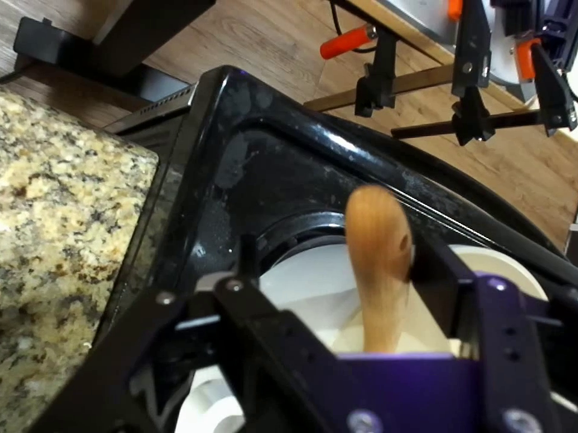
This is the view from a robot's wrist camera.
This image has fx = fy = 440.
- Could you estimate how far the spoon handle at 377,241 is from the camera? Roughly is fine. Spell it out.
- sixteen centimetres
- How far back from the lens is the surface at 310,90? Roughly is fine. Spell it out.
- one hundred forty-one centimetres
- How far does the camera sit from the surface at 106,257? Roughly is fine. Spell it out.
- thirty centimetres
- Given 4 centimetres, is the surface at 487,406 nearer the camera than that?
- no
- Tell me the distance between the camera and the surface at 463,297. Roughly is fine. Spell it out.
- thirteen centimetres
